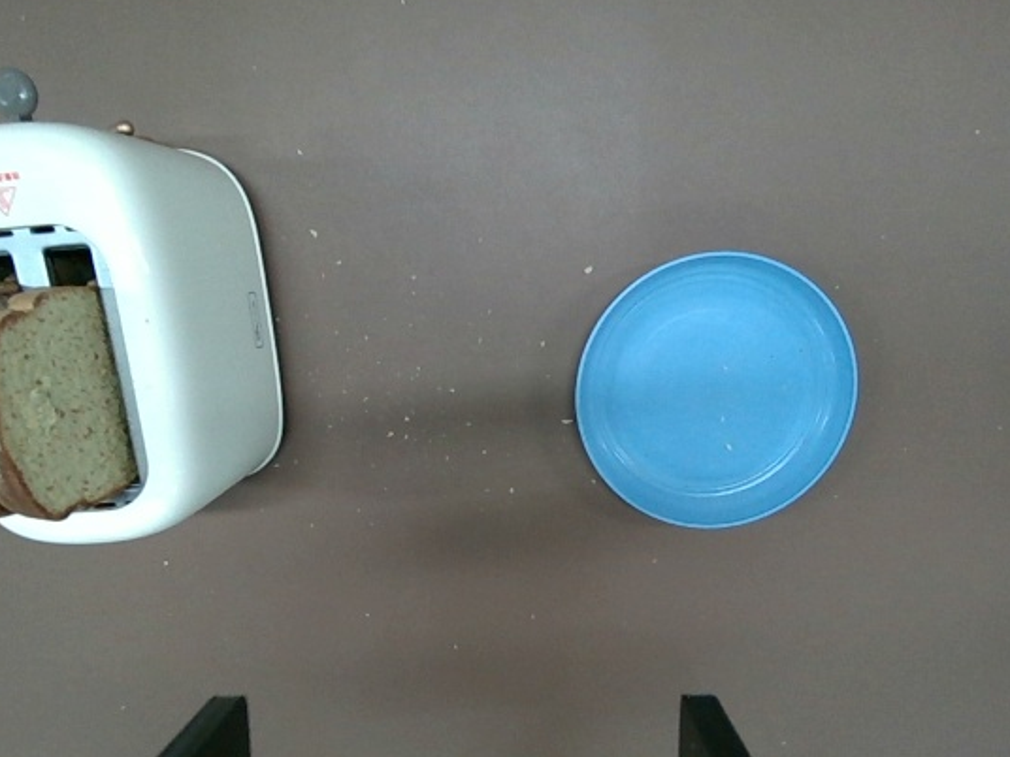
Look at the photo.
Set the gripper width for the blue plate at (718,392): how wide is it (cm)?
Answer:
20.1
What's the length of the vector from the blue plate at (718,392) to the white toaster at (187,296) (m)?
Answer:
0.359
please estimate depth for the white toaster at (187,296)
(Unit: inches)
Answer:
15.7
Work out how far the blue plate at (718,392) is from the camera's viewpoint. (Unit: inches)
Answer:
21.0
